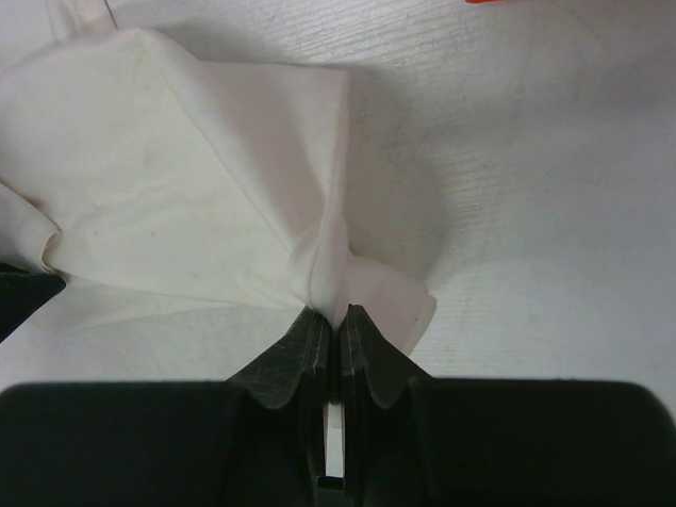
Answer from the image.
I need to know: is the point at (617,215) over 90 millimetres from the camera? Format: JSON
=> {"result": true}
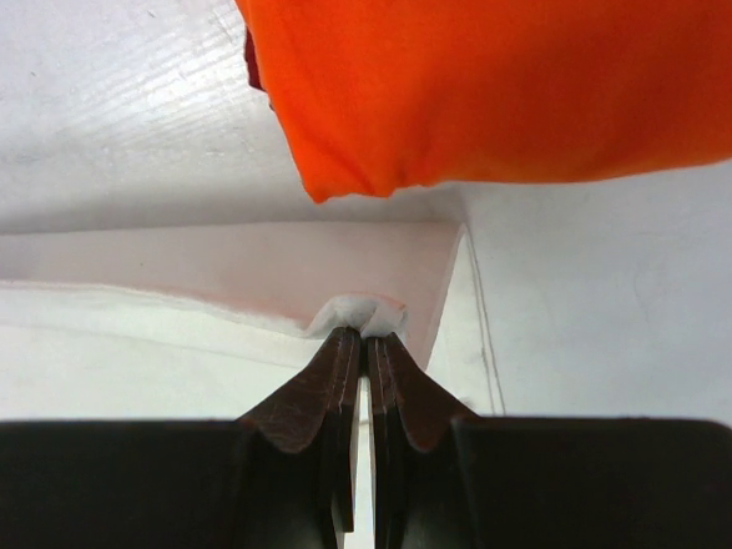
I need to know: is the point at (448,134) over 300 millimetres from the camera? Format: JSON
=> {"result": false}
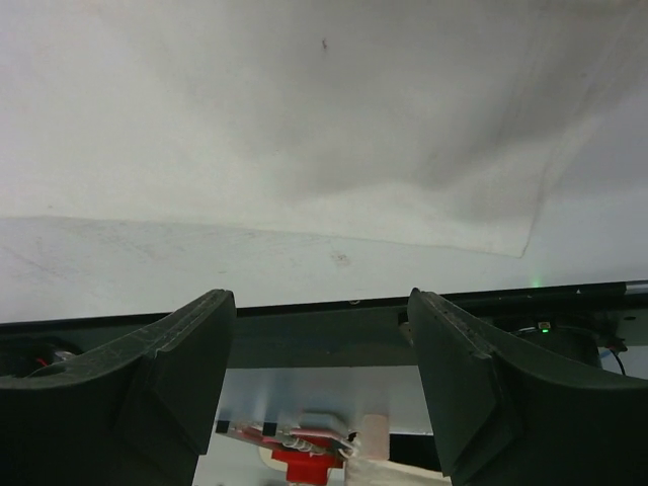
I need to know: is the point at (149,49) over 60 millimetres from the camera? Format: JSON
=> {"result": true}
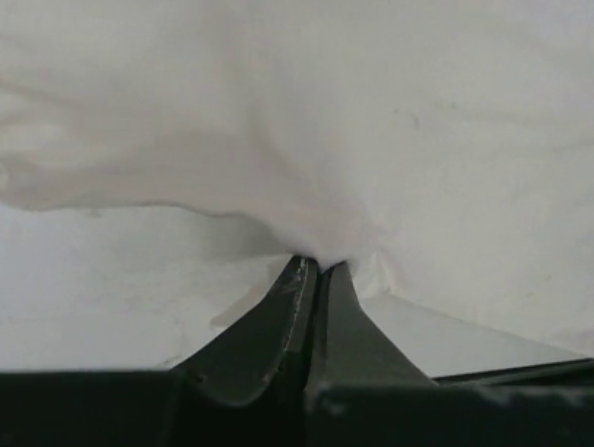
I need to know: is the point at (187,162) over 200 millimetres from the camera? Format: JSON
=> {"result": true}
